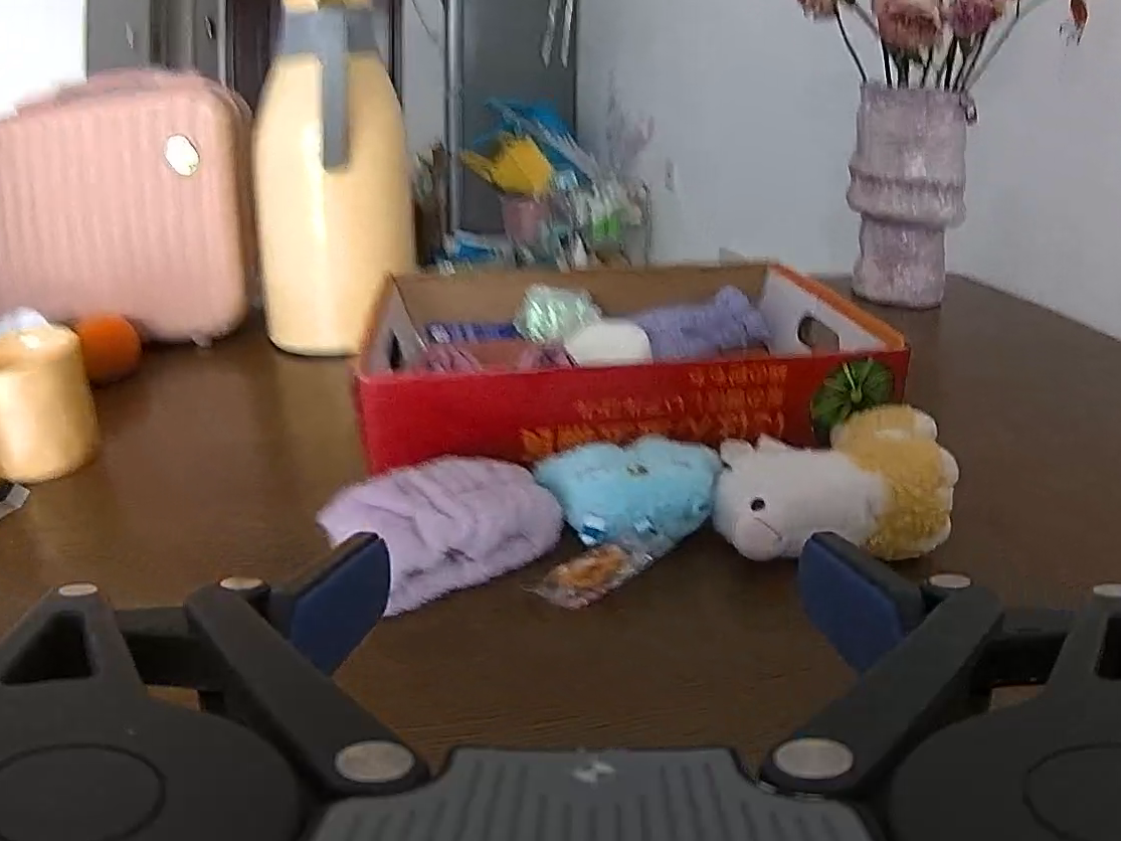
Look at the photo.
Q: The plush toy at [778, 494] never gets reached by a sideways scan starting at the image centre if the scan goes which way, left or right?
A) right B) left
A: B
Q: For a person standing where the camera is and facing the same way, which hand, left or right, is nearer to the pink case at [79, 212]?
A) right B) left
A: B
